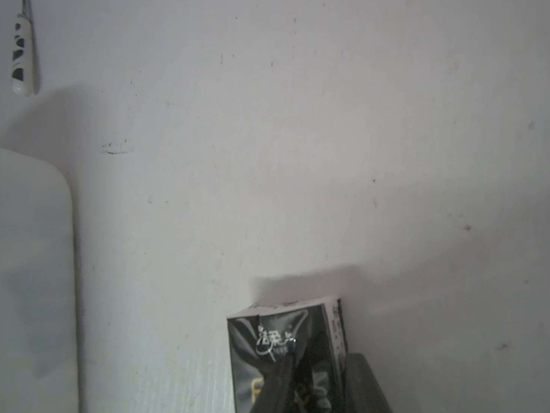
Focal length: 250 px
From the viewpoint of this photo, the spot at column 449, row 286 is 8.6 cm away.
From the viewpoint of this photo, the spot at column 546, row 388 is 7.1 cm away.
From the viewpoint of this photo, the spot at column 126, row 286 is 16.3 cm away.
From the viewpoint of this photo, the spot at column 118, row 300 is 16.5 cm away.
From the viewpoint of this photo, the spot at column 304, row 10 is 12.7 cm away.
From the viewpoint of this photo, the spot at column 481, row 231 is 8.3 cm away.
